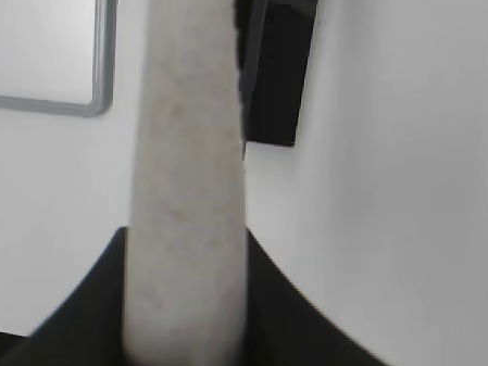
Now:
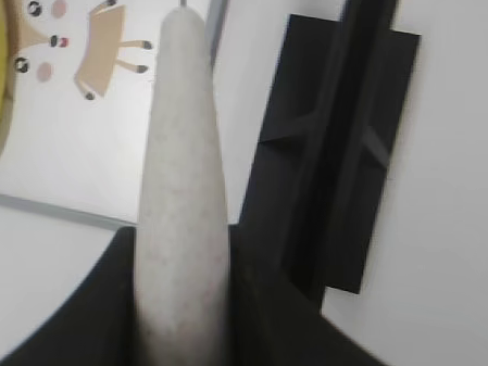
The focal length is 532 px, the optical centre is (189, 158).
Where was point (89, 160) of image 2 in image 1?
[5, 39]
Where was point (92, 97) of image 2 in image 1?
out of view
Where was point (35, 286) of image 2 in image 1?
out of view
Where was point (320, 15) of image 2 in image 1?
out of view
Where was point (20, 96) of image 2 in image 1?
out of view
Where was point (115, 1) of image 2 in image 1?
out of view
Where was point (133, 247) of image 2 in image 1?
on the gripper
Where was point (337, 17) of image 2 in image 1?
out of view
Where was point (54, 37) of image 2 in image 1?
out of view
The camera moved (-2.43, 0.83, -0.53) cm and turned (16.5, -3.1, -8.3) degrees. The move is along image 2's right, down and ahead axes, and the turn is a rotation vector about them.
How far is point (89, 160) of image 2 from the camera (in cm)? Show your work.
Match in image 1: (5, 39)
Lens distortion: small
With the camera's turn undone = (5, 39) rotated by (-16.5, 3.1, 8.3) degrees = (49, 172)
Parallax in x = 49 - 89 = -40 px
Pixels from centre = 49 - 189 = -140 px
Depth = (focal length * move right - pixels from centre * move ahead) / parallax = (532 * (-2.43) - (-140) * (-0.53)) / (-40) = (-1292.76 - 74.2) / (-40) = -1366.96 / (-40) = 34.2 cm
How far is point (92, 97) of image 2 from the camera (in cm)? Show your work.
Match in image 1: out of view, so can't triangulate
Depth ~ 34.5 cm
